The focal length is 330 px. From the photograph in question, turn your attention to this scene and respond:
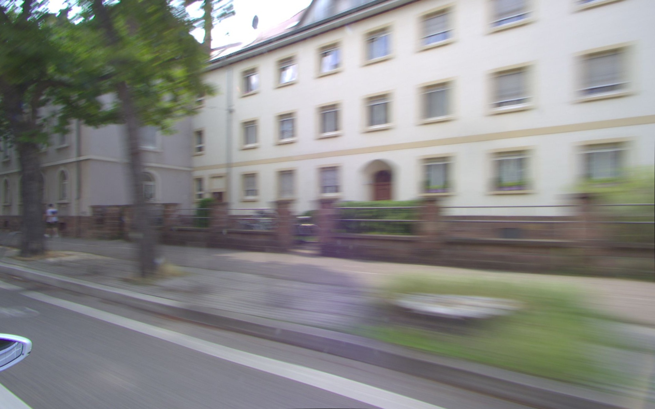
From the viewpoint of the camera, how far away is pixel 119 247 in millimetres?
12449

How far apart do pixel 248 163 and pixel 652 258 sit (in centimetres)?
1762

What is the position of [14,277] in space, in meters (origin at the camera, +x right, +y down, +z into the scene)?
(-7.78, 1.59, 8.31)

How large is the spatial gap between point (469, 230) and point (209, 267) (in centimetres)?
988

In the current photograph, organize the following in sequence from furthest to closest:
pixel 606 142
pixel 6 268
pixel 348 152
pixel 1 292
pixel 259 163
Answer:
pixel 259 163 > pixel 348 152 > pixel 606 142 > pixel 6 268 > pixel 1 292

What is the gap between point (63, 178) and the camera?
766 inches

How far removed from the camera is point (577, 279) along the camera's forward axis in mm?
6441

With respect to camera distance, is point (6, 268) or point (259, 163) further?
point (259, 163)

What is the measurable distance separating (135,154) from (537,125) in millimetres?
12825

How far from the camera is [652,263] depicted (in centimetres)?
608

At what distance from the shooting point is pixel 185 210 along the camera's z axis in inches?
865

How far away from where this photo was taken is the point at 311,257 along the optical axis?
378 inches

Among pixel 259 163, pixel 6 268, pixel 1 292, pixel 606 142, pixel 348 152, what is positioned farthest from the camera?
pixel 259 163

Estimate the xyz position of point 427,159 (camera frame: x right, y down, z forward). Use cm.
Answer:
(422, -210, 1420)

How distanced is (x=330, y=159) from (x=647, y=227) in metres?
12.2

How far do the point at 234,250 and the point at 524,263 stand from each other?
856cm

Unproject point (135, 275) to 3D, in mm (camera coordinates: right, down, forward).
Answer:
(-4099, 1331, 7134)

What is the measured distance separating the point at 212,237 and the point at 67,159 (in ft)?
41.8

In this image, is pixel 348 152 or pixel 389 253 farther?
pixel 348 152

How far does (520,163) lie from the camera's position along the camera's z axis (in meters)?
12.8

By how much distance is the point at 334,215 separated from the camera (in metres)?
9.95

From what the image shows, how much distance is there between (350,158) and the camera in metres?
16.1

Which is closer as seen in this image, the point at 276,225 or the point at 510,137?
the point at 276,225
